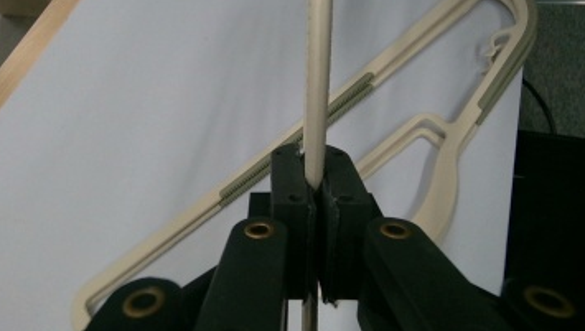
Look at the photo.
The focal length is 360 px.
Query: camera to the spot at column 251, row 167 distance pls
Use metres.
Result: 0.272
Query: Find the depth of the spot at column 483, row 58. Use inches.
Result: 10.7
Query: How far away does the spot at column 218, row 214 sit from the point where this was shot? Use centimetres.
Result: 26.8
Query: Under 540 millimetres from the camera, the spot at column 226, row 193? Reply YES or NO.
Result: YES.
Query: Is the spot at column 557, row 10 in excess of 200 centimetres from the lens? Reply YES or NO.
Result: NO.
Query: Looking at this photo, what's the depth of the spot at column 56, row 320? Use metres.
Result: 0.259
